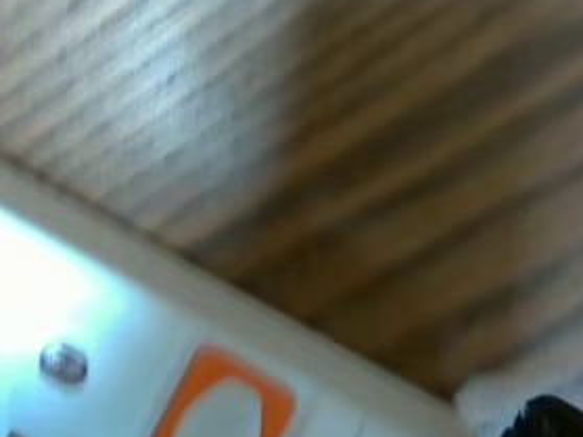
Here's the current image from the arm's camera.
By my estimate, the surface at [70, 277] is 90mm from the camera.
A string stretched from the surface at [341, 180] to the surface at [270, 379] would measure 32mm.
The straight-line distance between the surface at [86, 53] and the surface at [243, 97] is 25mm.
The range from the camera to the surface at [416, 47] is 101mm.
